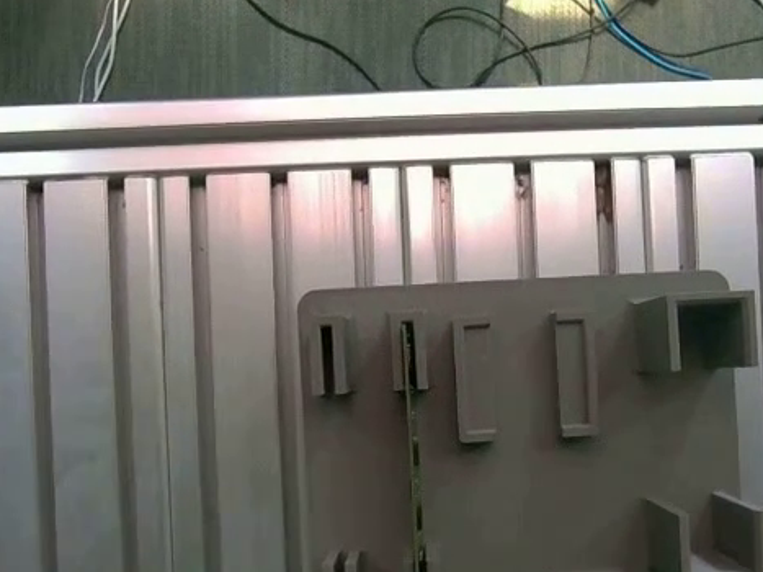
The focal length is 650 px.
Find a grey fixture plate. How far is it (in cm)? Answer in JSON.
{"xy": [539, 499], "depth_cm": 30.8}
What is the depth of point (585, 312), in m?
0.296
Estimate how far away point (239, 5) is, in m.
1.145
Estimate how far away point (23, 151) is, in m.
0.318
